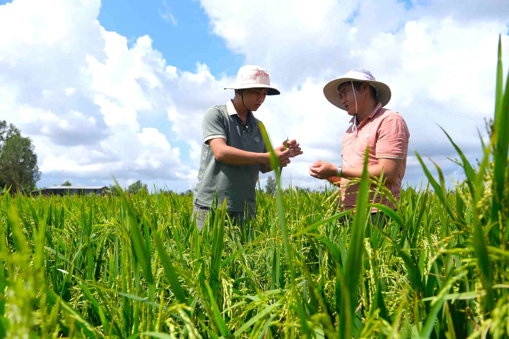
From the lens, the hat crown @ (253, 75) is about 2.676m away.
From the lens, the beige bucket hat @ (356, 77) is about 2.435m away.
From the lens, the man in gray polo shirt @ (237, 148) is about 2.596m away.
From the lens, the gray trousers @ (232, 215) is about 2.691m away.
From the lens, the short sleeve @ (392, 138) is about 2.233m away.
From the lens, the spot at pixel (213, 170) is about 2.637m away.
